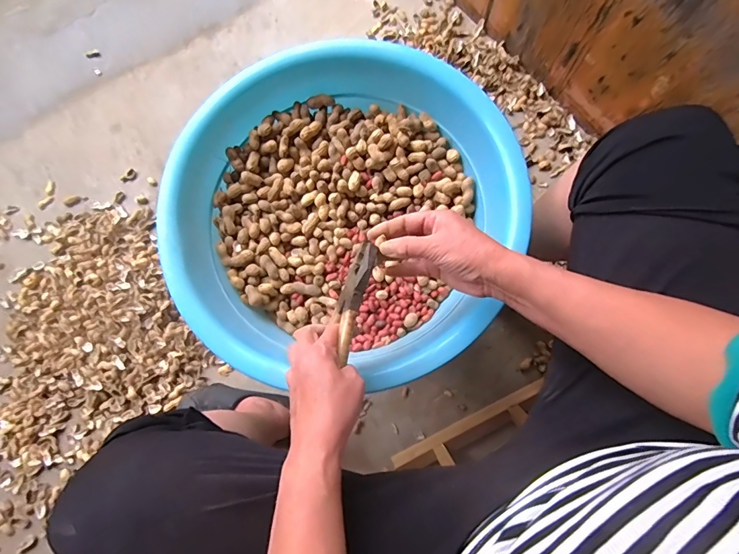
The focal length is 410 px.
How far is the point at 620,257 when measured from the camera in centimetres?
38.7

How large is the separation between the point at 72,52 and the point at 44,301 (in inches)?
23.89

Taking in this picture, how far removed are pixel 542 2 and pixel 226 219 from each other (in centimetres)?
73.1

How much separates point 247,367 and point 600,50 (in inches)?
32.36

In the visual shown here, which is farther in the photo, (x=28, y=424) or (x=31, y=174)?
(x=31, y=174)

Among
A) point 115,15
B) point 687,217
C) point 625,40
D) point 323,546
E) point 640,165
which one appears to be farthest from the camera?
point 115,15

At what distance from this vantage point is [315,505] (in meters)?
0.30

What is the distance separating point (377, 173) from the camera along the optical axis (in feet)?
1.95

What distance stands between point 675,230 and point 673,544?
253mm

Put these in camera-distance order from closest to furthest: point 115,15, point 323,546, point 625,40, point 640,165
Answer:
1. point 323,546
2. point 640,165
3. point 625,40
4. point 115,15

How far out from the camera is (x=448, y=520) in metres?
0.34

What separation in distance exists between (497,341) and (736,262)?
1.492 feet

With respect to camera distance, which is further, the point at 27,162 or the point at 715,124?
the point at 27,162

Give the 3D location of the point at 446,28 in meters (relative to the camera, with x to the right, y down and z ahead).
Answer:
(0.180, -0.583, 0.968)

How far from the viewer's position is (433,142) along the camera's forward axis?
1.963 ft

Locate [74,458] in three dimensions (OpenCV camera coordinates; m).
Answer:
(-0.542, 0.334, 0.757)

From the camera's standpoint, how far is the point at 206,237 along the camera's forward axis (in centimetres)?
55.5

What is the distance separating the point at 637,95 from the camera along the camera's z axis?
0.75m

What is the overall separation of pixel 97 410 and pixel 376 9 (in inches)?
41.65

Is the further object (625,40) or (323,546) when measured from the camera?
(625,40)

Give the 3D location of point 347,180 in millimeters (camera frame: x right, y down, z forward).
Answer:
(-31, -140, 598)

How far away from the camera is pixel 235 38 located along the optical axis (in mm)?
974

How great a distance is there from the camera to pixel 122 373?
765mm
